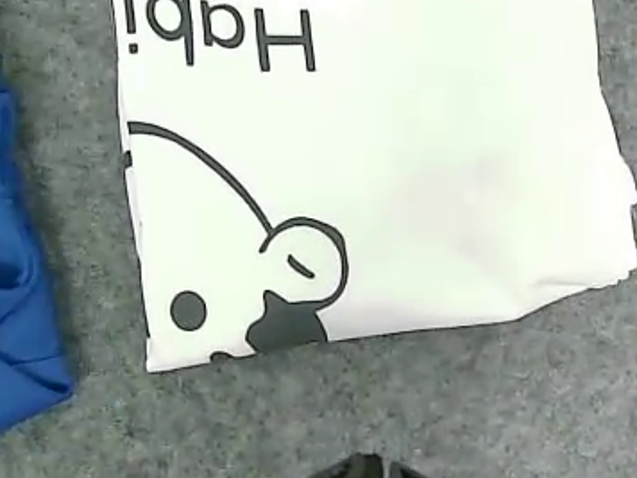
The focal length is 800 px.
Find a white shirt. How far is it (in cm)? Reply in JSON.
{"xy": [367, 133], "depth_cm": 24.1}
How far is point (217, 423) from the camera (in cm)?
24.0
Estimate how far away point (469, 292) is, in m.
0.242
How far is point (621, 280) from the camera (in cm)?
27.0
